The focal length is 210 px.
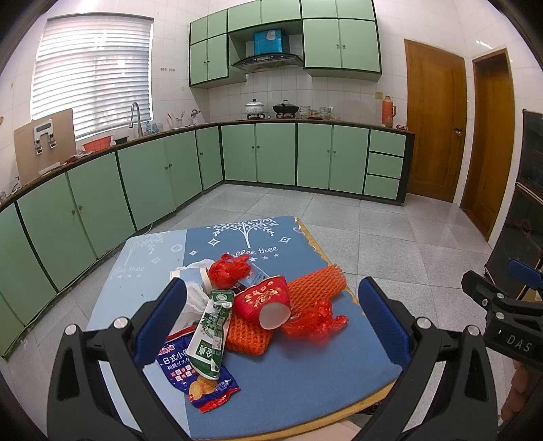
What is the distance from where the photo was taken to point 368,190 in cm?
196.9

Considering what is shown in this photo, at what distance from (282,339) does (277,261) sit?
0.665 feet

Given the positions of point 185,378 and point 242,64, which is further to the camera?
point 242,64

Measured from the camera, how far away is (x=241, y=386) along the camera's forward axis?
8.68 inches

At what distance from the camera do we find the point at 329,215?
1.750 meters

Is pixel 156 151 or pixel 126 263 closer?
pixel 126 263

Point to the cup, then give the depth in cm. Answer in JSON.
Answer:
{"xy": [266, 300], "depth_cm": 27.9}

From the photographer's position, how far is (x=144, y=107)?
168.7cm

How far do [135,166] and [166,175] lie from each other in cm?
34.1

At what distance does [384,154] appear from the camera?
1.738m

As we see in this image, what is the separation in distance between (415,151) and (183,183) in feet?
8.711

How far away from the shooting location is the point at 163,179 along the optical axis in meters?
1.620

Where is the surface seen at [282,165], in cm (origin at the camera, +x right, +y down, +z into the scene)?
(10.0, -61.9, 220.5)

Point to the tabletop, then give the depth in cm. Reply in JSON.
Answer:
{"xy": [305, 383], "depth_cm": 22.4}

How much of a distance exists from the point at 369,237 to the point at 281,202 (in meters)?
0.913

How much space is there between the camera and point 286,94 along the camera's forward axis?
2.269 metres

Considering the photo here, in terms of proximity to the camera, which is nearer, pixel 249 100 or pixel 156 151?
pixel 156 151

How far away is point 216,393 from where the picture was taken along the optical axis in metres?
0.203

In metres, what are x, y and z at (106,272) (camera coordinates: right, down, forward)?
(-1.173, 0.354, 1.082)
